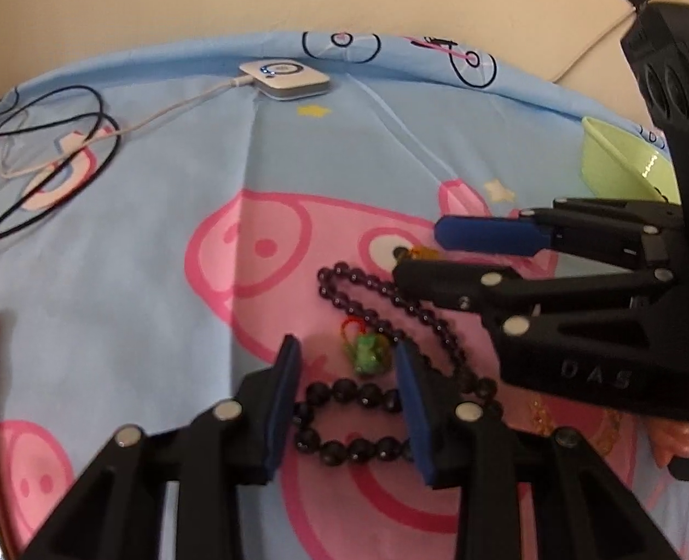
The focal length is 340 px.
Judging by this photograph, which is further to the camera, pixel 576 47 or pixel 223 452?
pixel 576 47

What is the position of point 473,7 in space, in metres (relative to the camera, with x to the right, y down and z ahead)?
(0.150, -0.316, 0.277)

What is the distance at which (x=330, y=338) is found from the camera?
0.132 m

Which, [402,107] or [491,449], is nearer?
[491,449]

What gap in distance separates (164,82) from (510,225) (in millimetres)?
329

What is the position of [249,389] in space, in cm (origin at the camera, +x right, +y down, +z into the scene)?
(-2.7, 3.1, 8.9)

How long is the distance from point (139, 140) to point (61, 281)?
0.128 m

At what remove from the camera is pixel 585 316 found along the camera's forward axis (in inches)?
2.85

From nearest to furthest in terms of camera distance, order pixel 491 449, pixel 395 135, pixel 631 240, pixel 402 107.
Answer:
pixel 491 449
pixel 631 240
pixel 395 135
pixel 402 107

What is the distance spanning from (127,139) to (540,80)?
1.542 ft

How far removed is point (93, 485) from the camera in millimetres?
48

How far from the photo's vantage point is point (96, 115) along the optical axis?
0.220 metres

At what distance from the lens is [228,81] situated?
0.262 m

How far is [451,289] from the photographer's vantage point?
11.7 centimetres

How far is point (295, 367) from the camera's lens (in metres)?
0.103

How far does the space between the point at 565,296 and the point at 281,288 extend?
0.108 m

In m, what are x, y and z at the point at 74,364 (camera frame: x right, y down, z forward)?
(-0.112, 0.036, 0.104)

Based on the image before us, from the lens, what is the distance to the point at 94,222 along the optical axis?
150 millimetres

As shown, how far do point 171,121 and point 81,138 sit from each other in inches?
3.45

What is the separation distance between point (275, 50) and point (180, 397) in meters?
0.319

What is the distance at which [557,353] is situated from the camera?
6.8cm

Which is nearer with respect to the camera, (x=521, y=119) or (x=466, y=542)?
(x=466, y=542)

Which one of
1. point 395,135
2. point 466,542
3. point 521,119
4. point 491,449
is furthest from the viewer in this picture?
point 521,119
